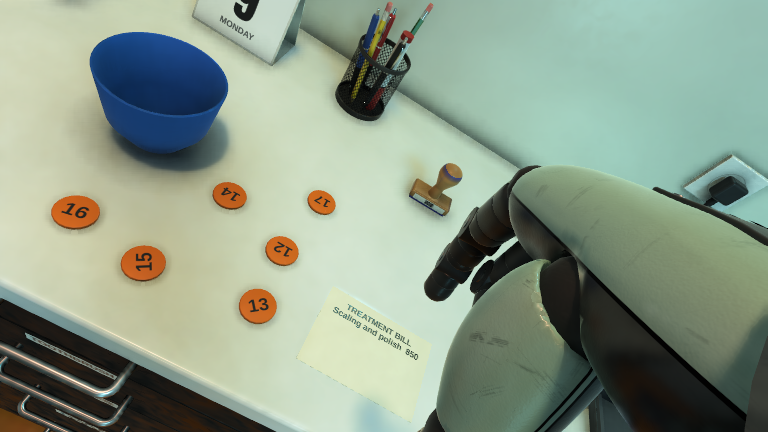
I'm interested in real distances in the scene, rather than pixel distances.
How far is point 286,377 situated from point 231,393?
1.92 inches

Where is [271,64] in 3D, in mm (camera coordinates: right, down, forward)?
(-167, -224, 631)

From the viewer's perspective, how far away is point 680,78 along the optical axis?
2.035 feet

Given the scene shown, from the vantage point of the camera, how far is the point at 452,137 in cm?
74.8

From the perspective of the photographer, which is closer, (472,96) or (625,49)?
(625,49)

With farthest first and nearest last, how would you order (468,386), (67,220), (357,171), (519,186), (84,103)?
1. (357,171)
2. (84,103)
3. (67,220)
4. (519,186)
5. (468,386)

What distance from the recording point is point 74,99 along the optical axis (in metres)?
0.453

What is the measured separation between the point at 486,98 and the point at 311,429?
572 mm

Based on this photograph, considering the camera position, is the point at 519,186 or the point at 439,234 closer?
the point at 519,186

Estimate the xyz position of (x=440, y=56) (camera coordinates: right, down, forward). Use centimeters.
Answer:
(9.2, -26.1, 69.6)

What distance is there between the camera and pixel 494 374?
86 millimetres

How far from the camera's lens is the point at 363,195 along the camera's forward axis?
56.7 cm

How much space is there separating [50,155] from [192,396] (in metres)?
0.279

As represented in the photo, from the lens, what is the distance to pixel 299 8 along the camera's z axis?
62.3cm

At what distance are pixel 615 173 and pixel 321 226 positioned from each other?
0.546 metres

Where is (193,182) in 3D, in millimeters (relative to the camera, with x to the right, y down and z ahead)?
(-206, -36, 461)

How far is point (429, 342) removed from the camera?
0.481m

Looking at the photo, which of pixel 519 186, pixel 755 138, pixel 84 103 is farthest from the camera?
pixel 755 138

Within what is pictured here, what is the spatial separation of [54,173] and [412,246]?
15.24 inches

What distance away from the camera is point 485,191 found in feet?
2.295

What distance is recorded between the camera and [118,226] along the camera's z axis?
15.65 inches

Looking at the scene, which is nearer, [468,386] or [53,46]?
[468,386]

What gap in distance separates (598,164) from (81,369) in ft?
2.688
